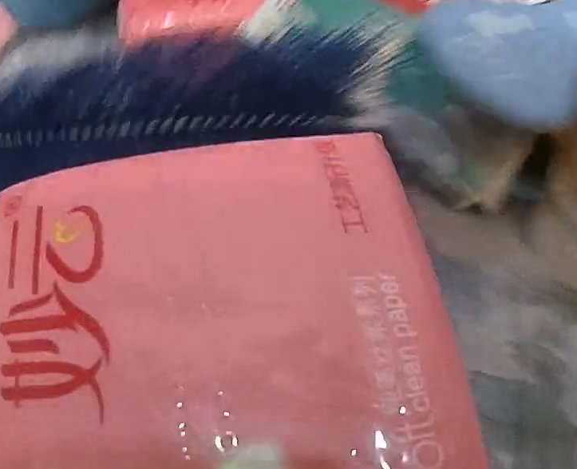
Of the two, the spot at (x=499, y=266) and the spot at (x=211, y=391), the one nearest the camera is the spot at (x=211, y=391).
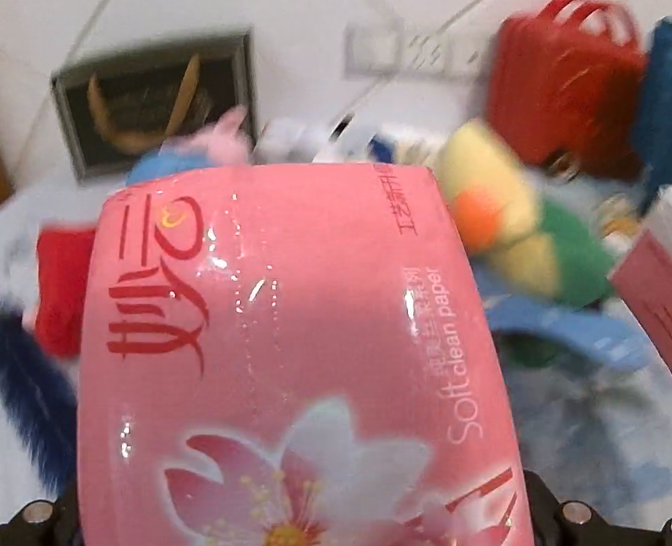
Of the two, the spot at (x=118, y=304) and the spot at (x=64, y=248), the one nearest the camera is the spot at (x=118, y=304).
